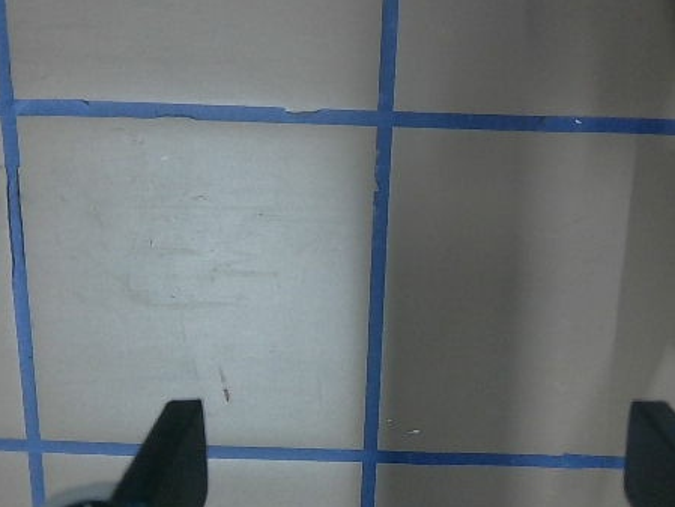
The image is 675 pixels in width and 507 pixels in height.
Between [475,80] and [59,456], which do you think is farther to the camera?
[59,456]

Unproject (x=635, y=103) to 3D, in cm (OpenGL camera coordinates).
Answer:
(18.6, 9.4, -43.2)

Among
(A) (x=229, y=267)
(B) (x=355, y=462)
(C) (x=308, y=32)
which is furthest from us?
(B) (x=355, y=462)

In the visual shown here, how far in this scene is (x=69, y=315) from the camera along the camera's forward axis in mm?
480

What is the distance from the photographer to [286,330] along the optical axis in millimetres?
477

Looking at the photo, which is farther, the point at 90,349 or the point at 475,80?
the point at 90,349

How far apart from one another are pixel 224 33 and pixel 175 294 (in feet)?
0.561

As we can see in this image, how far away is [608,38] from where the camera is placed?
42.3 cm

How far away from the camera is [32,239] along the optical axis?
1.533 feet

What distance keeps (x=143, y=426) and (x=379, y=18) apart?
0.317 meters

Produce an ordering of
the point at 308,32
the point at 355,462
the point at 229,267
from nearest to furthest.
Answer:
the point at 308,32
the point at 229,267
the point at 355,462

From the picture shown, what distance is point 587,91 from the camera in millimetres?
431

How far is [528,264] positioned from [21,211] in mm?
332

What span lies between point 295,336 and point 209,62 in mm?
186

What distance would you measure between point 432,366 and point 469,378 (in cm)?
2.8

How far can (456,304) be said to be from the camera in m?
0.468

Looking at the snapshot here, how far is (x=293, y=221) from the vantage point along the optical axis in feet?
1.503

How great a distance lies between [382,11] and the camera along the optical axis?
0.424 m

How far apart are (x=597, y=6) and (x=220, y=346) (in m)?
0.325

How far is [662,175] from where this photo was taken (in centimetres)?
44.3

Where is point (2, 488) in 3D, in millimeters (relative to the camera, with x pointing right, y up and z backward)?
(-240, -168, -514)

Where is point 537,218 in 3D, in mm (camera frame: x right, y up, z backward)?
(130, 22, -452)

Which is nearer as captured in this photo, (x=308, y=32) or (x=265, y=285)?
(x=308, y=32)
